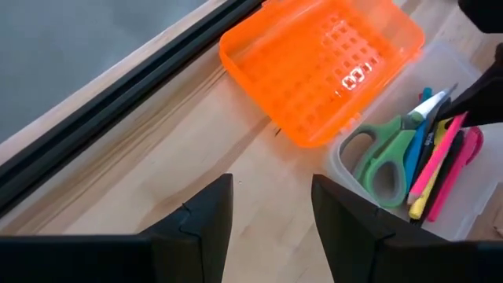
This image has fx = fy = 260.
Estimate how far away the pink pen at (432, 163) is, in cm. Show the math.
Real size ≈ 10.2 cm
Edge pixels: (408, 203), (464, 113)
Apparent size = √((464 − 408)² + (203 − 113)²) = 106 px
Depth = focal length × real size ÷ apparent size = 260 × 10.2 ÷ 106 = 25.0 cm
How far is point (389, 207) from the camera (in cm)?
22.3
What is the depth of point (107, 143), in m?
0.204
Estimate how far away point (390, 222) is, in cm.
6.5
